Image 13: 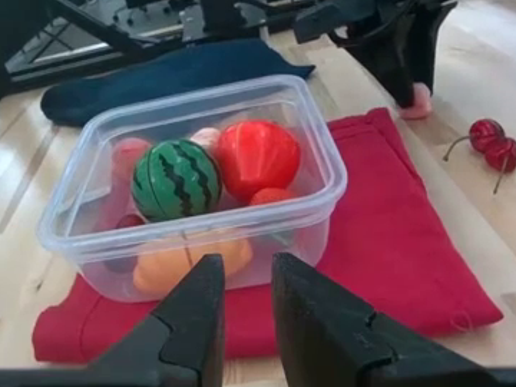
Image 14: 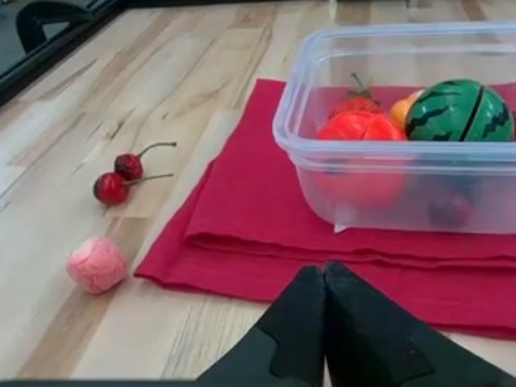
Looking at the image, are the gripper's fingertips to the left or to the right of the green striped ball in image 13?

right

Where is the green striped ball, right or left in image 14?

right

